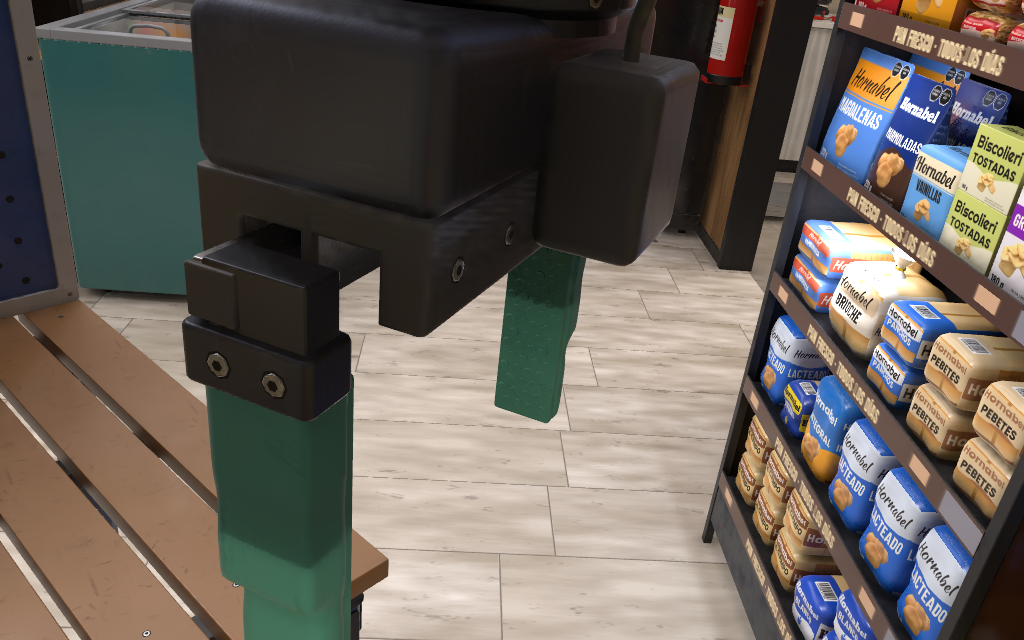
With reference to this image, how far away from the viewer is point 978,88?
1.23 meters

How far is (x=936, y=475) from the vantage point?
1.06 metres

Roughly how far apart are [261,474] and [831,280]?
1.48m

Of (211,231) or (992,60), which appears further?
(992,60)

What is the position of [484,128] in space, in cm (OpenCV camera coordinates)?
(-0.4, -3.0, 12.8)

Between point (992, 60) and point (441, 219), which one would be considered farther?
point (992, 60)

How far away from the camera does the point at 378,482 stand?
80.72 inches

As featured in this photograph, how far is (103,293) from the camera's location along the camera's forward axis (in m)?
2.82

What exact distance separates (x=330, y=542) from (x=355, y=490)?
6.363 feet

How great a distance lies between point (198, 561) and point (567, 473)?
5.182 feet

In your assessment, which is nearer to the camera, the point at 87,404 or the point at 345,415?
the point at 345,415

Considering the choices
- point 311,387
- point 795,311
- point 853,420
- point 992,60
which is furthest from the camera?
point 795,311

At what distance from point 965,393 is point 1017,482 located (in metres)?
0.17

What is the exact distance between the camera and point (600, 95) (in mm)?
144

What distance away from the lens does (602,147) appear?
0.485 feet

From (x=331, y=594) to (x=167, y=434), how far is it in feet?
2.29

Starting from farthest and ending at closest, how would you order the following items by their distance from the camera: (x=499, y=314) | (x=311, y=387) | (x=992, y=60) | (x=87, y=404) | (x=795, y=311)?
1. (x=499, y=314)
2. (x=795, y=311)
3. (x=992, y=60)
4. (x=87, y=404)
5. (x=311, y=387)

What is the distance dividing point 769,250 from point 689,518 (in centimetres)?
210.1

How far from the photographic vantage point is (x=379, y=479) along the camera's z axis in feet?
6.76

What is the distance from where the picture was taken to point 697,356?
2.81 metres

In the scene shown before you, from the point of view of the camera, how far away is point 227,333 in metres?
0.13

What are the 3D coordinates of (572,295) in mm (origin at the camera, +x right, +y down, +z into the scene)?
(18, -7, 249)

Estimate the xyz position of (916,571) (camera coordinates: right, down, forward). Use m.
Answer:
(0.558, 0.347, 1.121)
